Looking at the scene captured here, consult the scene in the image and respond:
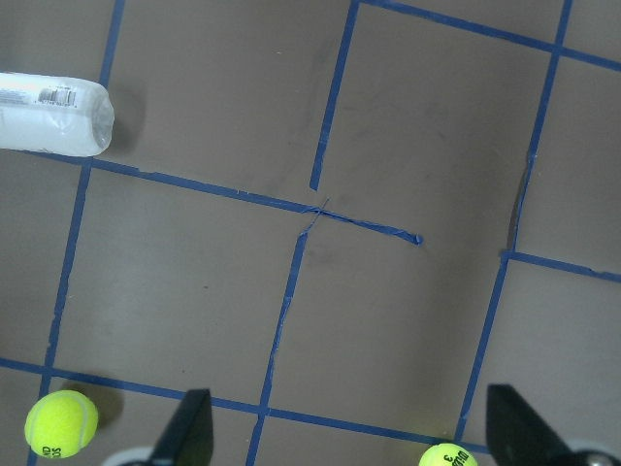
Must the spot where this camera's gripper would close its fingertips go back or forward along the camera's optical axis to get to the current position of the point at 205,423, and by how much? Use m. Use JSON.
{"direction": "back", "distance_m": 0.023}

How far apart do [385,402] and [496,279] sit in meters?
0.20

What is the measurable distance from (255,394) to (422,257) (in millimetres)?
250

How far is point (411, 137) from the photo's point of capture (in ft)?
1.66

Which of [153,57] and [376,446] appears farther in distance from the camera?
[376,446]

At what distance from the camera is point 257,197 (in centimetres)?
50.2

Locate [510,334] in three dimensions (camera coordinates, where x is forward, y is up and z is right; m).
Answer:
(0.536, -0.119, 0.237)

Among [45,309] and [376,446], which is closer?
[45,309]

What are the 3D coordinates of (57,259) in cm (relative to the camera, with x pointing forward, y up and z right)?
(49.4, -2.7, -27.9)

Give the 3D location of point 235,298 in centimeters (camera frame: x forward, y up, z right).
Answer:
(51.1, -7.2, -8.7)

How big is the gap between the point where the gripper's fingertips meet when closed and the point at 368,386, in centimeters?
39.3

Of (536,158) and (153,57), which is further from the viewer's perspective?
(536,158)

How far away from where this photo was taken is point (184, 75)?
19.08 inches

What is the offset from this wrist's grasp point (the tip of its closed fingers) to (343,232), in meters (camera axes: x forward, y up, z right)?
(0.351, 0.060, 0.023)

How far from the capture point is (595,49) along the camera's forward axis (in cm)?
51.0

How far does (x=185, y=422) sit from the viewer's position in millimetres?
123

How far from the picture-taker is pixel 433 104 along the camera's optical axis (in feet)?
1.66

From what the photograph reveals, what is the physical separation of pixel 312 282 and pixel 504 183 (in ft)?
0.81

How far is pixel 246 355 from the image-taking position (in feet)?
1.70

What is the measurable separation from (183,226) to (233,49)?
20.0cm

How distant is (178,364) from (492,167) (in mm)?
424

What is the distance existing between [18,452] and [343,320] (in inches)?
15.75

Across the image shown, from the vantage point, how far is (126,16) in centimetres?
47.5

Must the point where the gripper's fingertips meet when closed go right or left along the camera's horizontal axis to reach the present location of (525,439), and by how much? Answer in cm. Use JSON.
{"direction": "right", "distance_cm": 4.4}

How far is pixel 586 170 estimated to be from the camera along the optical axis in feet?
1.72
